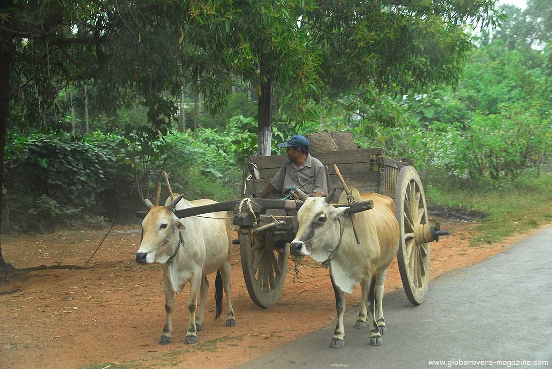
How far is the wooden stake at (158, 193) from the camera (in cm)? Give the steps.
Endpoints: (160, 182), (157, 205)
Physical size ≈ 23.6 cm
Apparent size = √((160 - 157)² + (205 - 182)²) = 23 px
Focal length ≈ 570 px
Depth = focal length · physical size / apparent size = 570 · 23.6 / 23 = 584.9 cm
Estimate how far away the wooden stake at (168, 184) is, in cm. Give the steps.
Endpoints: (164, 170), (173, 200)
Physical size ≈ 30.0 cm
Apparent size = √((173 - 164)² + (200 - 170)²) = 31 px
Depth = focal length · physical size / apparent size = 570 · 30.0 / 31 = 551.6 cm
